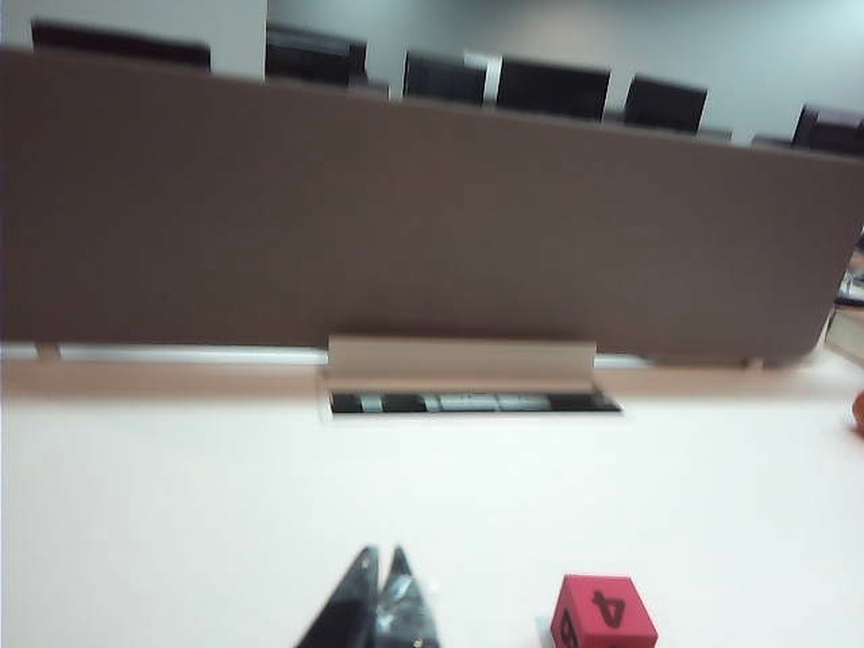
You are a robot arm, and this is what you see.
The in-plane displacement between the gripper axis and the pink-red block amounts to 11.1 cm right and 28.2 cm down.
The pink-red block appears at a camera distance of 40.5 cm.
